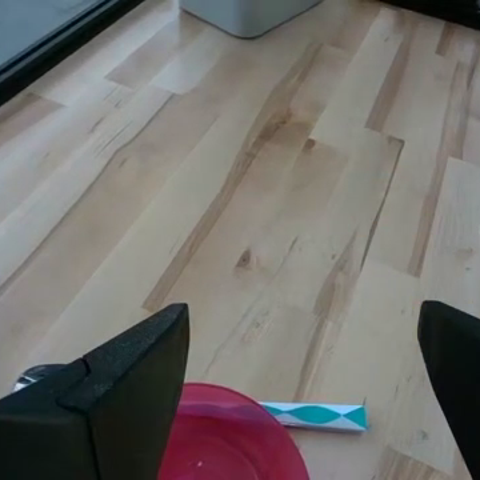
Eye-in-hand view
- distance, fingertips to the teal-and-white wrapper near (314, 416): 7 inches
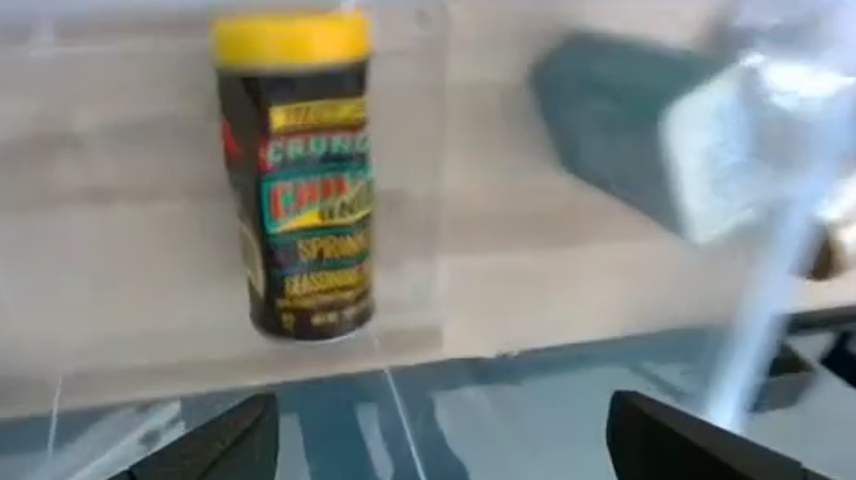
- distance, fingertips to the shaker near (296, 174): 4 inches
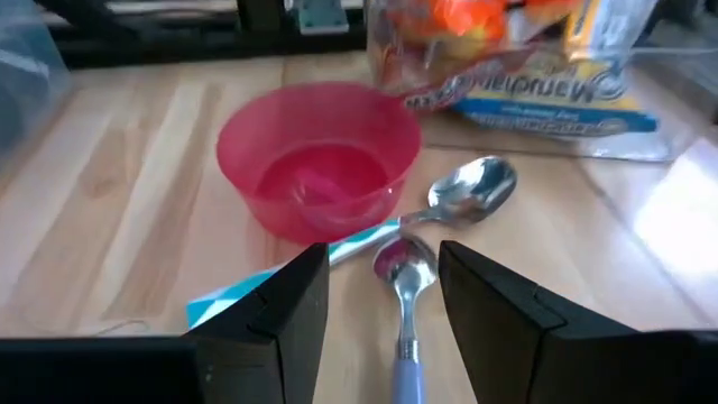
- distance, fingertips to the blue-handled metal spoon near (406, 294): 3 inches
